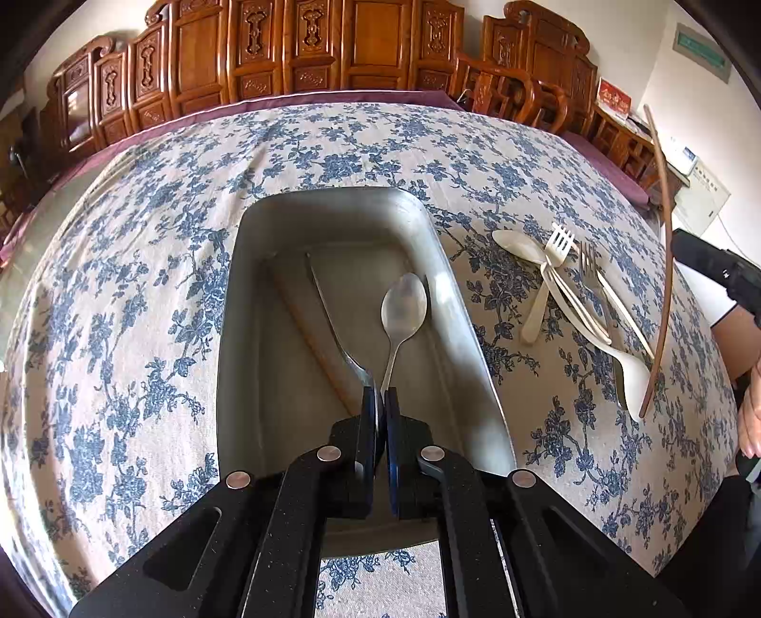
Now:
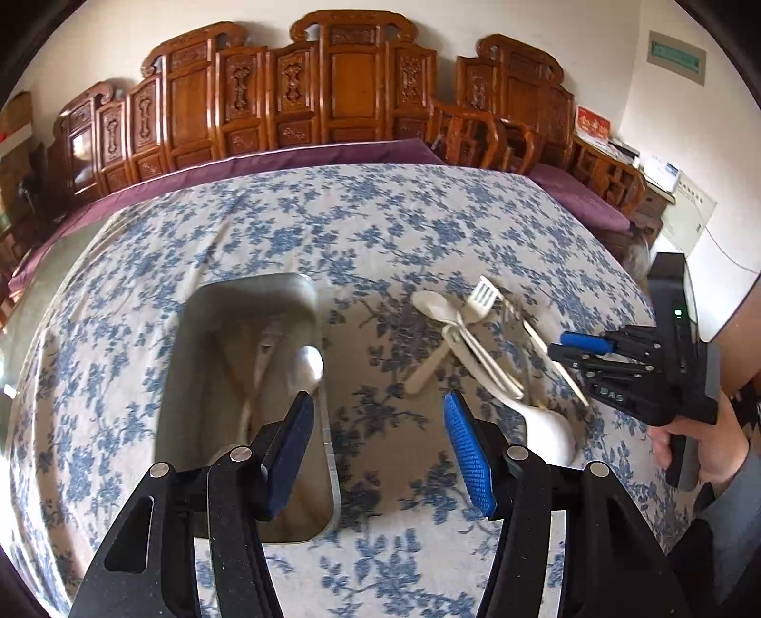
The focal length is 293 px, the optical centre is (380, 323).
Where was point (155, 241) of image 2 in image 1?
[172, 172]
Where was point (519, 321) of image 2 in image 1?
[593, 271]
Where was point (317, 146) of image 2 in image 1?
[336, 91]
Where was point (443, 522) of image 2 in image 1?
[562, 474]
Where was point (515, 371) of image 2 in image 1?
[598, 318]
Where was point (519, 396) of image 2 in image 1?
[608, 342]
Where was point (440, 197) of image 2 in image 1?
[491, 143]
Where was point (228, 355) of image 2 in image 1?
[293, 288]
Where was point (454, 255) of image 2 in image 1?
[522, 198]
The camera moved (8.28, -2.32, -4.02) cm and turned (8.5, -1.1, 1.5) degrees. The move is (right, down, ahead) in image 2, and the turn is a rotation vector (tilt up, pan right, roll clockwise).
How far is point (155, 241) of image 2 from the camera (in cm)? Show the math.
Same point in image 1: (172, 172)
Lens distortion: too large to triangulate
Estimated depth ≈ 36.8 cm
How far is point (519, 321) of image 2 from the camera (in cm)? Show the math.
Same point in image 1: (593, 271)
Lens distortion: too large to triangulate
Estimated depth ≈ 29.8 cm
